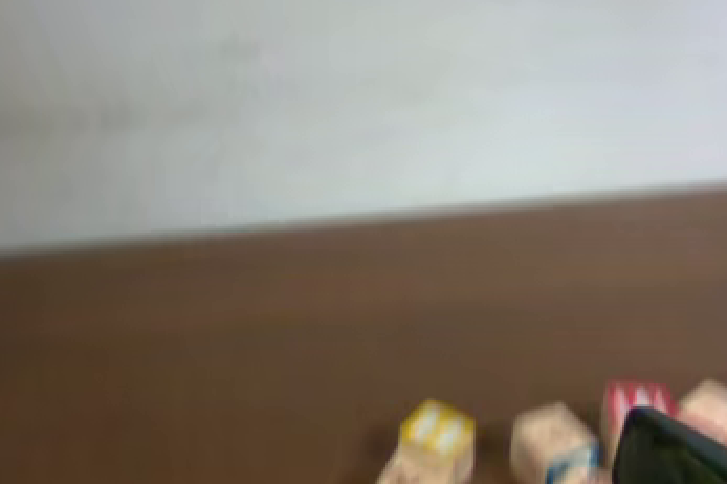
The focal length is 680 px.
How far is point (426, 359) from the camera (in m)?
0.464
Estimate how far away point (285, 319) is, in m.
0.524
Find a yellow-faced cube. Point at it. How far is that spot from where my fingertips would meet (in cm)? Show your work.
Where the fingertips would meet: pixel (281, 449), depth ≈ 9.5 cm
Yellow-faced cube: pixel (436, 428), depth ≈ 36.1 cm
Ahead = object depth - fingertip depth = 36.1 - 9.5 = 26.6 cm
Right of the fingertips ≈ 8.0 cm
Down from the fingertips ≈ 8.3 cm
Total distance = √(ahead² + right² + down²) = √(26.6² + 8.0² + 8.3²) = 29.0 cm
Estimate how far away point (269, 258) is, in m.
0.613
